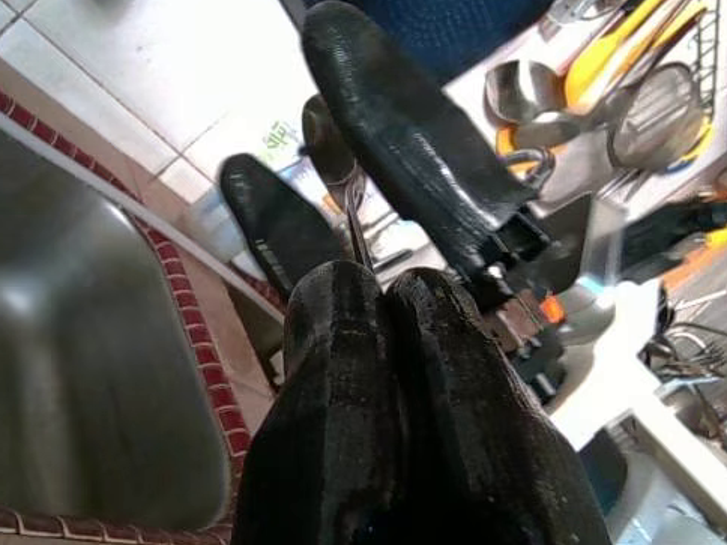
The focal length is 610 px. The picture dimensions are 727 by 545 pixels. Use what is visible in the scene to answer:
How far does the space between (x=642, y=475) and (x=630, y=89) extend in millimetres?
750

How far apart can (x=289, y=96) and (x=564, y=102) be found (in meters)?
0.332

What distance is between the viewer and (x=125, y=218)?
1.628ft

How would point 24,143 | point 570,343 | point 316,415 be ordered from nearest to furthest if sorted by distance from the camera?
point 316,415 → point 570,343 → point 24,143

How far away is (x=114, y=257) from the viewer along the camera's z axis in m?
0.494

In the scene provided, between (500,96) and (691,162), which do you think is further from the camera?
(691,162)

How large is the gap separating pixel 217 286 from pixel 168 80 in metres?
0.195

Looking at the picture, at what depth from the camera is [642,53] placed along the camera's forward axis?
76.2 centimetres

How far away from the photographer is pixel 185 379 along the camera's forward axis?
0.438 m

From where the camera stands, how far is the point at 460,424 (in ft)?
0.202

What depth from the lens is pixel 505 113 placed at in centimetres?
73.1

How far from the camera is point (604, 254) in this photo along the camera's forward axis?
170mm

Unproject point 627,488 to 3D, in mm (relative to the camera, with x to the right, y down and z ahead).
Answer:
(69, 57, 160)

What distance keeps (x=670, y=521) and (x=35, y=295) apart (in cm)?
48.2

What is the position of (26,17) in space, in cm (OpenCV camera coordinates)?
(-26.0, -19.7, 44.8)

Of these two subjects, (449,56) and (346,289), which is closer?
(346,289)

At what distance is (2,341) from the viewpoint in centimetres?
46.9

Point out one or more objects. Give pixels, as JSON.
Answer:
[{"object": "spoon", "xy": [326, 152]}]
